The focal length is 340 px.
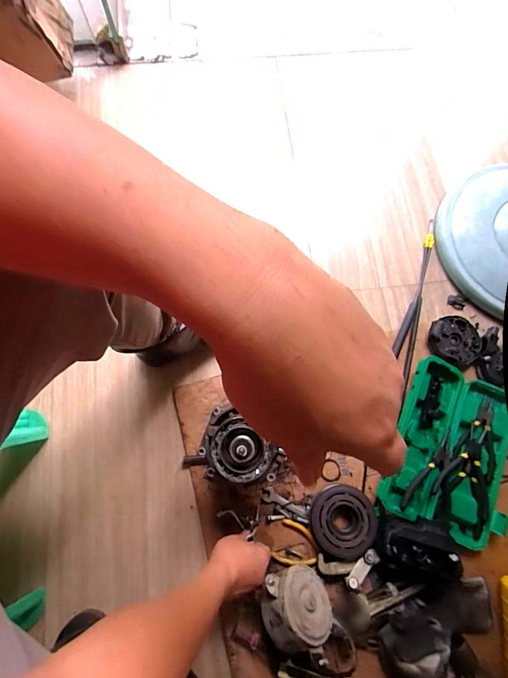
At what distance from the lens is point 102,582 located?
600 millimetres

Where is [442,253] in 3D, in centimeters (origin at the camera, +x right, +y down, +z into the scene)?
(42.4, -19.1, 77.2)

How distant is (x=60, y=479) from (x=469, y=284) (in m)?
0.918

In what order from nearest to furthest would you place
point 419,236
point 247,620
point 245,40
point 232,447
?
point 232,447, point 247,620, point 419,236, point 245,40

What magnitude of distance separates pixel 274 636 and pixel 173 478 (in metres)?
0.287

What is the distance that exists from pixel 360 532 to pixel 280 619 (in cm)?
18.1

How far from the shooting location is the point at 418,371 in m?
0.669

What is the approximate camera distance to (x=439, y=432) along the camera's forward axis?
651mm

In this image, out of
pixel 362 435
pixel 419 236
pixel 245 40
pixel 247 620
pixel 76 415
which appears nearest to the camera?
pixel 362 435

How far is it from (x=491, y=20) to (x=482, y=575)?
4.981 feet

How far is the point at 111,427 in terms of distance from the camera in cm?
67.8

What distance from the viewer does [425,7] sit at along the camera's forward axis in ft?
3.589

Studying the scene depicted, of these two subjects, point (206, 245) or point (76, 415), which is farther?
point (76, 415)

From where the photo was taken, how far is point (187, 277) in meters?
0.124

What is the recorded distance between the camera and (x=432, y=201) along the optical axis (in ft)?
2.729

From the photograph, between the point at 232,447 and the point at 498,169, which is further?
the point at 498,169

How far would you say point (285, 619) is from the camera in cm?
49.2

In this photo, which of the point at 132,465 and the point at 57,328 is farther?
the point at 132,465

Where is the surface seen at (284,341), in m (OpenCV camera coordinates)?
(0.011, 0.001, 0.126)

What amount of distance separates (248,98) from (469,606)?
48.90 inches

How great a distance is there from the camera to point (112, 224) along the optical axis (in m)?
0.129

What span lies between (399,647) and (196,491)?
1.291 ft

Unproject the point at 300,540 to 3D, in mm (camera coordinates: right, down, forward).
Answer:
(83, 359, 612)
